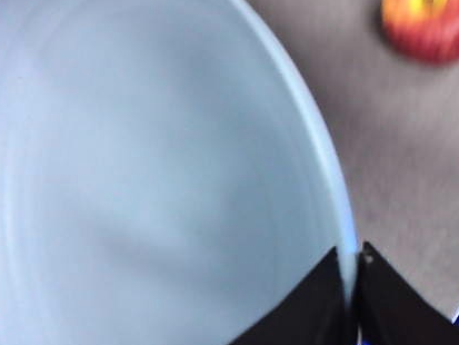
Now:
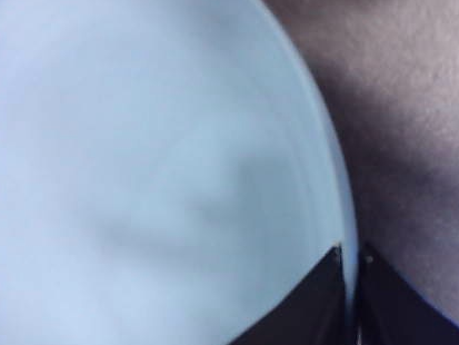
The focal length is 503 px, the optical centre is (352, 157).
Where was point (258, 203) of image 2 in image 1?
[373, 180]
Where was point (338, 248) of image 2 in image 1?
on the gripper
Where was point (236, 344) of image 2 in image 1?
on the gripper
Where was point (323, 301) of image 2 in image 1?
on the gripper
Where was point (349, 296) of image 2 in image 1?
on the gripper
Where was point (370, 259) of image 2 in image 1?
on the gripper
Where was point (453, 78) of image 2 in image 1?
out of view
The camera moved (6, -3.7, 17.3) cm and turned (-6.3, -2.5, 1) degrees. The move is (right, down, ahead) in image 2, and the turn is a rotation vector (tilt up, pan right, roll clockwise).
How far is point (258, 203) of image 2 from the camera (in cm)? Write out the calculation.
In image 1: (373, 180)
Lens distortion: small
With the camera's turn undone = (373, 180) rotated by (6.3, 2.5, -1) degrees = (395, 124)
Parallax in x = 395 − 258 = 137 px
Pixels from centre = 395 − 352 = 43 px
Depth = (focal length × move right − pixels from centre × move ahead) ÷ parallax = (503 × 6 − 43 × 17.3) ÷ 137 = (3018 − 743.9) ÷ 137 = 2274.1 ÷ 137 = 16.6 cm
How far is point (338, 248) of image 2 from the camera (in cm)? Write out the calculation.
In image 1: it moves with the camera, so can't triangulate
Estimated depth ≈ 12.5 cm
